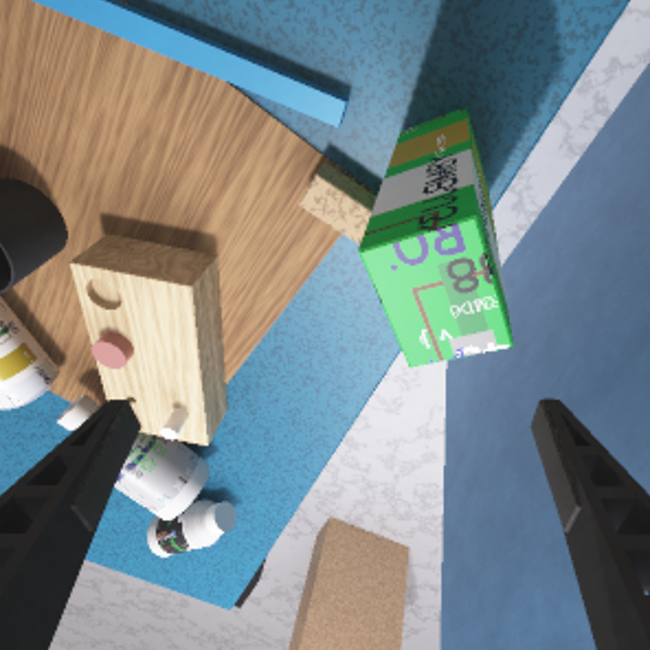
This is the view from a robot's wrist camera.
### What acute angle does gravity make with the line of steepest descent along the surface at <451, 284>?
90°

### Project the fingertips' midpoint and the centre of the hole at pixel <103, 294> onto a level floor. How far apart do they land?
21 cm

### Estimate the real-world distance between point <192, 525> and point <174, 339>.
25 cm

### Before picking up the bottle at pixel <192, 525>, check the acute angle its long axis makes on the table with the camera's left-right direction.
36°

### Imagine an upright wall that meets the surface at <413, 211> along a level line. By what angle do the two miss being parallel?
0°

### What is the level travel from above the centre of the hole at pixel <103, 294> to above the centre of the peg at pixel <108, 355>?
4 cm

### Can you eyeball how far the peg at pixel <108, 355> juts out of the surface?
1 cm

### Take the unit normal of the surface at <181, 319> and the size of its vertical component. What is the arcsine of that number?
90°

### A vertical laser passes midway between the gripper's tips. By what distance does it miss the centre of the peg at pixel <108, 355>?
23 cm

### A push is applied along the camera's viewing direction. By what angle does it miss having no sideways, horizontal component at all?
38°

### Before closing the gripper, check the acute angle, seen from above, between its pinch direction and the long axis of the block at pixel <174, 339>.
82°

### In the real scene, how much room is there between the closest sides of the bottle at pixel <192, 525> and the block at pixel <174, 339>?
13 cm

